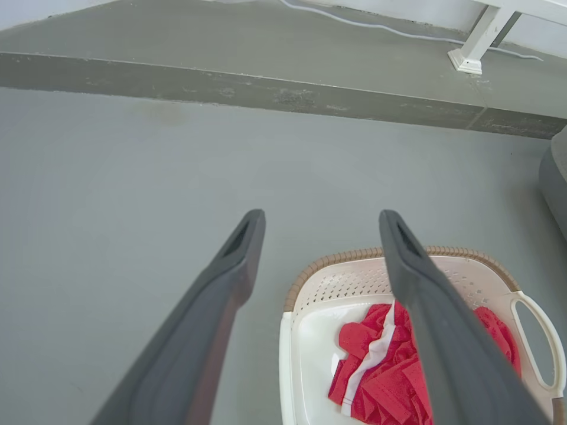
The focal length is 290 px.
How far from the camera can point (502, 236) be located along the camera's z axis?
52.0 centimetres

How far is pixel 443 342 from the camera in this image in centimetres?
6.3

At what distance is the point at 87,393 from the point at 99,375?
0.069 ft

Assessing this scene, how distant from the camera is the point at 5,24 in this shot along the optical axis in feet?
1.657

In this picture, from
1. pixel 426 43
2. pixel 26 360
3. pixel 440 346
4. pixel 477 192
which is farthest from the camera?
pixel 426 43

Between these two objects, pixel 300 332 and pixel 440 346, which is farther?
pixel 300 332

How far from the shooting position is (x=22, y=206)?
0.450m

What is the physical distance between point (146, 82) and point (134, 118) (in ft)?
0.231

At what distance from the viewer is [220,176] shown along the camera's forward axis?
513 millimetres

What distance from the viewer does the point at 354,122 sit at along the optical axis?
614mm

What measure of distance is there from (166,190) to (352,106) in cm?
39.5

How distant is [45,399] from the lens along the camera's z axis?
34.9 centimetres

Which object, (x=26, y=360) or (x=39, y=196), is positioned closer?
(x=26, y=360)

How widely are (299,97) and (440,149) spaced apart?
331mm

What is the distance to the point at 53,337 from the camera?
37.9 centimetres

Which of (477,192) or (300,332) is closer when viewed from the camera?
(300,332)

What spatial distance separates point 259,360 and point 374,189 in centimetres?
34.6

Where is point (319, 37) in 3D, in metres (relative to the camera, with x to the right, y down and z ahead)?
(0.081, -0.394, 0.630)

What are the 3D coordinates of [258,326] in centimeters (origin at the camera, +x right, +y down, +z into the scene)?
(-3.4, 15.8, 40.9)

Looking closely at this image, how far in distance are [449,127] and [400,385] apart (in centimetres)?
57.6

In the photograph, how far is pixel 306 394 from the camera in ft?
1.233

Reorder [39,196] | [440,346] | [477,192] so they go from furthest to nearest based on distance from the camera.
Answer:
[477,192], [39,196], [440,346]

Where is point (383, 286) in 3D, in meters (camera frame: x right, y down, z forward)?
(0.146, 0.109, 0.416)
